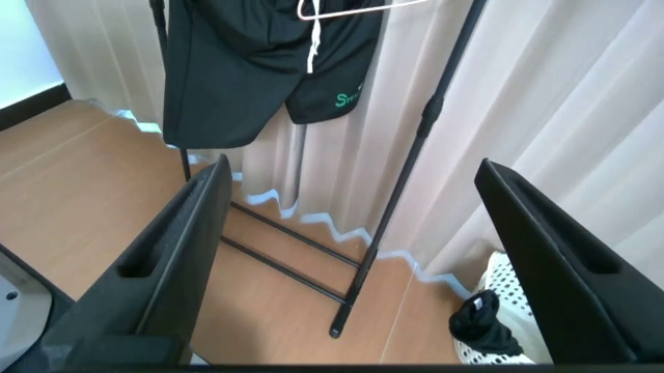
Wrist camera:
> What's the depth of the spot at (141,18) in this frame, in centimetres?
119.3 cm.
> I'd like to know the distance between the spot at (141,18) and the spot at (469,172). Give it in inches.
49.1 in.
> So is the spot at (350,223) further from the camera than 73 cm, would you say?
Yes.
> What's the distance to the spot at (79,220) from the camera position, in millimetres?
1289 mm.
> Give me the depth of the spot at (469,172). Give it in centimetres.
100.5 cm.
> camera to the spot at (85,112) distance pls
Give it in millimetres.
1714 mm.
